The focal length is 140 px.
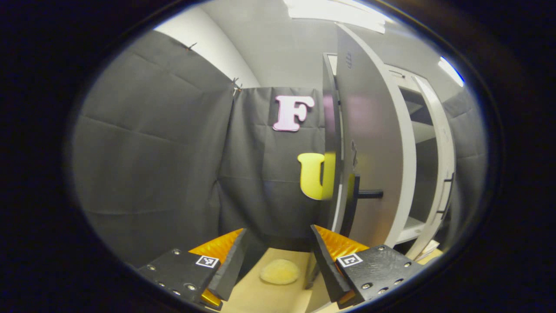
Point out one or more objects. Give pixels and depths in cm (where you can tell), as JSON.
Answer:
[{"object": "coaster", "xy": [280, 271]}, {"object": "wooden table", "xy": [260, 300]}, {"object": "dark handle", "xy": [362, 194], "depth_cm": 11.9}, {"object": "cabinet", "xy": [417, 143]}]

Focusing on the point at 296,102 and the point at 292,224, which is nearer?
the point at 292,224

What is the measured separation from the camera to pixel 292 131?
0.917 m

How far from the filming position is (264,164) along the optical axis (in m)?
0.875

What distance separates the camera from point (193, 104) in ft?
2.208

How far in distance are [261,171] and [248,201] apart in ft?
0.790

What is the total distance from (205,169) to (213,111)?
1.492 feet

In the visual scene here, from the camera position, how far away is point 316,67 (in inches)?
76.42

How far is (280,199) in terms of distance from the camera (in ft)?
2.684

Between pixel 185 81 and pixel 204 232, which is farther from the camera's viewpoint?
pixel 204 232

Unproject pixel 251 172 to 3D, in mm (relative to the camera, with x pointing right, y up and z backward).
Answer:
(-164, -99, -868)

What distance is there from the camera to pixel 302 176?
0.823 meters

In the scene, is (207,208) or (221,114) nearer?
(207,208)

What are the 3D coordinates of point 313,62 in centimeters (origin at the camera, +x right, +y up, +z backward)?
(63.7, 190.6, -182.6)

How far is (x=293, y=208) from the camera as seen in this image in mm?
800

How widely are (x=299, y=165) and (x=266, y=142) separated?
0.896ft

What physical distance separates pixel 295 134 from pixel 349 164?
2.169 ft

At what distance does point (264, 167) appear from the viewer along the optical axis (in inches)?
34.32
